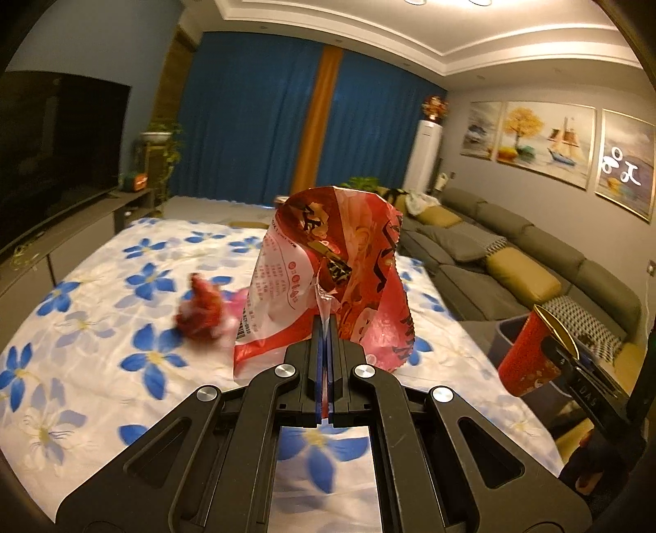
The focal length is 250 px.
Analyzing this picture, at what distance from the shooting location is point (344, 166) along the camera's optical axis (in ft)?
10.367

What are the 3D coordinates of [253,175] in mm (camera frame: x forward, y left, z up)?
(3009, 935, 1112)

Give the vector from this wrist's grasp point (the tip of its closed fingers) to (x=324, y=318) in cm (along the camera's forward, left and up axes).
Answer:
(-1.4, 0.1, 0.7)

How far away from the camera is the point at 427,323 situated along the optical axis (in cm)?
43.2

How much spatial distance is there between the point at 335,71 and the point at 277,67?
753 mm

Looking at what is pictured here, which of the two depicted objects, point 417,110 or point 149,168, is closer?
point 149,168

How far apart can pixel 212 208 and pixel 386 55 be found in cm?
297.2

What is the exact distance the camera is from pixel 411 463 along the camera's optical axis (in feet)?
0.136

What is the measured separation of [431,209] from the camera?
2.502 meters

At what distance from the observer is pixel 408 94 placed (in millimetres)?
2823

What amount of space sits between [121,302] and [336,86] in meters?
3.378

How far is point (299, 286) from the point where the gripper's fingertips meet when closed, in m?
0.028

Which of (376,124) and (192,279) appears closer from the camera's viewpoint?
(192,279)

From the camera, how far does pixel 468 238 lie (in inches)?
73.95

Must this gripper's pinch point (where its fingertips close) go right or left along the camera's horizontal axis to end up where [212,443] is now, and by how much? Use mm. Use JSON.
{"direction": "left", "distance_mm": 32}

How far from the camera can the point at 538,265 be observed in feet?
4.443

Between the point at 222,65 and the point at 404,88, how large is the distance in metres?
2.495

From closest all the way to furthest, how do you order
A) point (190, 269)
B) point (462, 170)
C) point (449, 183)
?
point (190, 269) → point (462, 170) → point (449, 183)

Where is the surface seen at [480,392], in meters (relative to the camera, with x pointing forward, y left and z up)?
(0.283, -0.232, -0.196)

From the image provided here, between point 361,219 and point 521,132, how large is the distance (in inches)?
111.33

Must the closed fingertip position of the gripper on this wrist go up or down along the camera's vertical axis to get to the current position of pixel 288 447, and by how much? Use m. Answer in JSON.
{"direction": "down", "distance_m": 0.139}

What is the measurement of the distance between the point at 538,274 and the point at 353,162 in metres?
2.610

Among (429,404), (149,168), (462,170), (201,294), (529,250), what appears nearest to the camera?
(429,404)

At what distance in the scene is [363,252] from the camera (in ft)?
0.465

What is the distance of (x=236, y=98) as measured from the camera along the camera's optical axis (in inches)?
99.54

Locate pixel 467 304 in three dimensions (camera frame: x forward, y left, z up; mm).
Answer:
(1292, -833, -252)

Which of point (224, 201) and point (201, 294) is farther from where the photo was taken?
point (224, 201)
